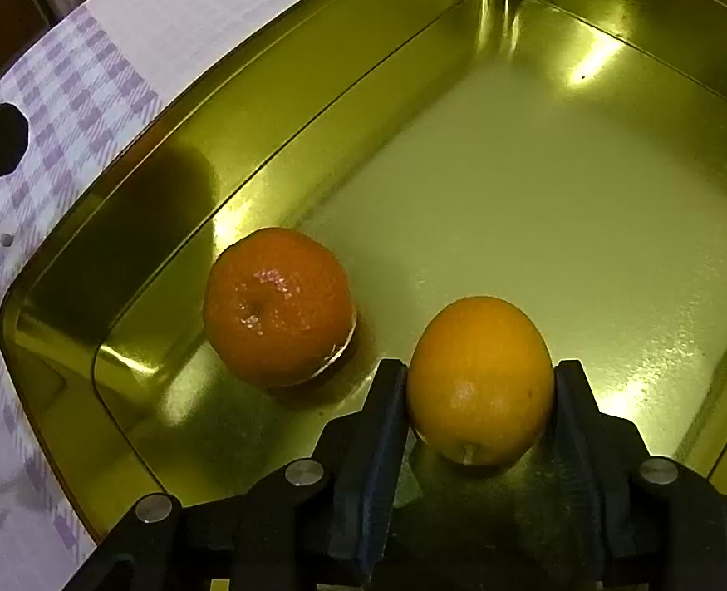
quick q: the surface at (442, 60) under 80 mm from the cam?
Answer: No
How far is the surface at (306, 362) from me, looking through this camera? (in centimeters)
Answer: 12.6 cm
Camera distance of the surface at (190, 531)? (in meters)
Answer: 0.078 m
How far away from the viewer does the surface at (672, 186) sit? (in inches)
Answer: 5.7 in
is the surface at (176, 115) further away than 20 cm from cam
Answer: No
